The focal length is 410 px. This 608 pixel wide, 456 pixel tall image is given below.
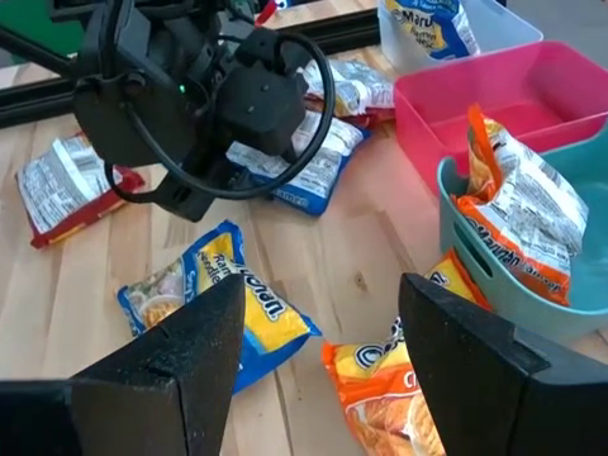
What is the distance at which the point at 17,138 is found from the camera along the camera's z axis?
0.521 metres

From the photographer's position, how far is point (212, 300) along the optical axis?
8.7cm

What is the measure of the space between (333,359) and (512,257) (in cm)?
13.6

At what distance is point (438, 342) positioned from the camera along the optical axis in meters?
0.087

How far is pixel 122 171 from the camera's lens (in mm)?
422

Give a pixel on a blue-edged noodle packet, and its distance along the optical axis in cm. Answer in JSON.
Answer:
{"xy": [328, 162], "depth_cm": 40.3}

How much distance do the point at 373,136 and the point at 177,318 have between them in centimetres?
41.2

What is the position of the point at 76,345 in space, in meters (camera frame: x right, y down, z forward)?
(-0.180, 0.093, 0.323)

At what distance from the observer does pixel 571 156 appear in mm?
354

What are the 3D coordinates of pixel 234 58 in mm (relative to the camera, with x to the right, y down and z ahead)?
(-44, -106, 260)

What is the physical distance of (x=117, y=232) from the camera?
1.311 ft

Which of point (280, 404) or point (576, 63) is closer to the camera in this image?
point (280, 404)

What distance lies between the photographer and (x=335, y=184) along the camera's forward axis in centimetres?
40.6

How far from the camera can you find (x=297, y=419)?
27.5cm

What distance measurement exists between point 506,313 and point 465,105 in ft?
0.882

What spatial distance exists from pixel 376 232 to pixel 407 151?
0.344 ft

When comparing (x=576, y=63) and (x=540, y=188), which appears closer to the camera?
(x=540, y=188)

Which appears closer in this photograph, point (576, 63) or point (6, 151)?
point (576, 63)
